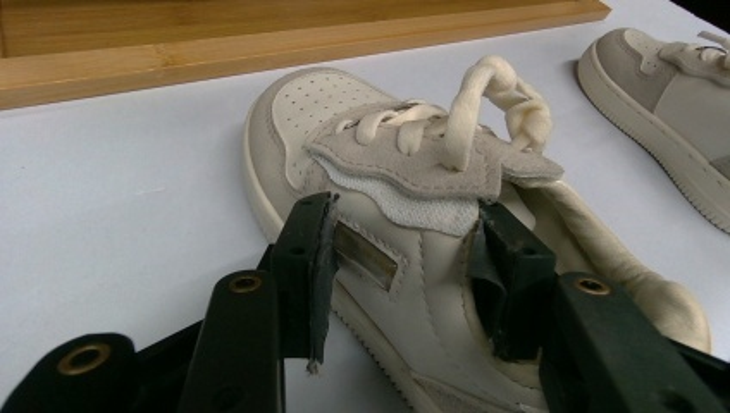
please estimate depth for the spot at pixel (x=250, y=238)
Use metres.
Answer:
0.143 metres
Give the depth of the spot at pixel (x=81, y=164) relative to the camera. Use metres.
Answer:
0.145 metres
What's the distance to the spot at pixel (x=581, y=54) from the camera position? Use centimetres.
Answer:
30.2 centimetres
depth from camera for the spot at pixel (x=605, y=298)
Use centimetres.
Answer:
6.5 centimetres
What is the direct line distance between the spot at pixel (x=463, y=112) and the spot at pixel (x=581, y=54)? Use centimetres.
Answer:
27.7 centimetres
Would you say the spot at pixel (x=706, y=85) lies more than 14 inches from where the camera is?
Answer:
no
